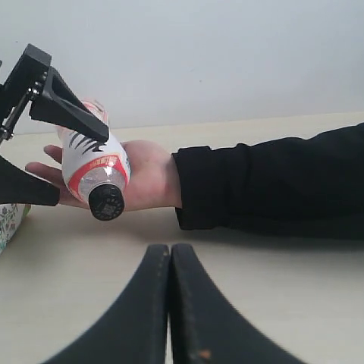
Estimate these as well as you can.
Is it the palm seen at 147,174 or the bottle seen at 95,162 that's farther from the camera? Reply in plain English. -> It's the palm.
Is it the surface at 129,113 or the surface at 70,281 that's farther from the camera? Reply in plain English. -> It's the surface at 129,113.
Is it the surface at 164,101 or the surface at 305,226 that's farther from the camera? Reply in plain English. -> It's the surface at 164,101.
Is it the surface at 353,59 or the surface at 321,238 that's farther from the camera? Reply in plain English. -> It's the surface at 353,59.
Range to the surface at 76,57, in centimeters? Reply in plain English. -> 61.9cm from the camera.
